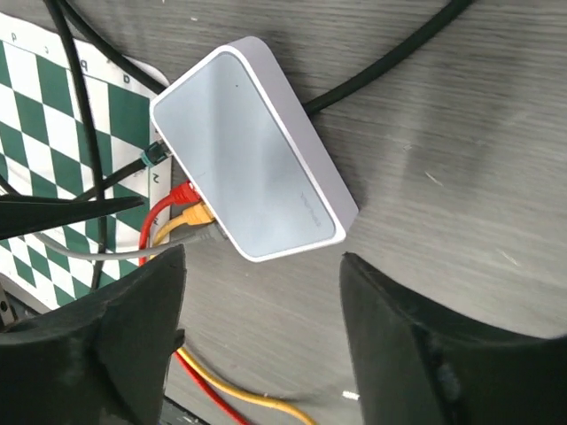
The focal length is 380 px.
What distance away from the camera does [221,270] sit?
0.896 feet

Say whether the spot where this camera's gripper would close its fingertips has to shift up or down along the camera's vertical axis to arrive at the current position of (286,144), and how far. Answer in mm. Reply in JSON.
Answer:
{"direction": "up", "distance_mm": 47}

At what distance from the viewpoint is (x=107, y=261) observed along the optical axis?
0.343 meters

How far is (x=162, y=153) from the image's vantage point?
0.741 feet

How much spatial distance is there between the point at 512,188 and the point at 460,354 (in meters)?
0.122

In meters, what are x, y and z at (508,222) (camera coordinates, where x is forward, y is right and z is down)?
(0.165, 0.095, 0.004)

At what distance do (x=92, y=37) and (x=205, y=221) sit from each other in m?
0.133

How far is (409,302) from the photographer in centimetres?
9.3

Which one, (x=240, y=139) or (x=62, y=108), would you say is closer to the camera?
(x=240, y=139)

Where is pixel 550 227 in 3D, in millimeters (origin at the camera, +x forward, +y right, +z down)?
(158, 108, 6)

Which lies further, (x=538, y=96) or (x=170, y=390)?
(x=170, y=390)

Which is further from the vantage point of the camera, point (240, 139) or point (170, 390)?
point (170, 390)

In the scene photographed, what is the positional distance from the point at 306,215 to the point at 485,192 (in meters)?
0.077

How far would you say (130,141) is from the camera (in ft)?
0.849

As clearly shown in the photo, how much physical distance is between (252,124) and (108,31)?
0.130m

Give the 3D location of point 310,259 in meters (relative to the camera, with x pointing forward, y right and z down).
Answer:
(0.228, 0.016, 0.028)

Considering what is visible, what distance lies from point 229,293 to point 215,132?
13.8 cm

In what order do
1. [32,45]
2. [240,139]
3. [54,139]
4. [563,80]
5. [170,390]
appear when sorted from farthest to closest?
[170,390] → [54,139] → [32,45] → [240,139] → [563,80]

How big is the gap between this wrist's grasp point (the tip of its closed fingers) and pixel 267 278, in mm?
108

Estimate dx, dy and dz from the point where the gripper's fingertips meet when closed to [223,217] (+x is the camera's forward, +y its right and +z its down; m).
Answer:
(0.061, -0.023, -0.015)

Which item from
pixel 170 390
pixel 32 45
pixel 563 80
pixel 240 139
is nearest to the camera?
pixel 563 80

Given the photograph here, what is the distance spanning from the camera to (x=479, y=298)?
18.6 cm

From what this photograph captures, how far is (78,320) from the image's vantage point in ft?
0.251

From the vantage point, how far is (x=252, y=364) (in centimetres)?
30.5

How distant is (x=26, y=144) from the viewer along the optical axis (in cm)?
32.9

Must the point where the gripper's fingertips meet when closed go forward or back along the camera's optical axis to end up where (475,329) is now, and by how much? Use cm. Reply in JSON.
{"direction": "back", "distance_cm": 7.5}

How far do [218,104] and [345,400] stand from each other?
218mm
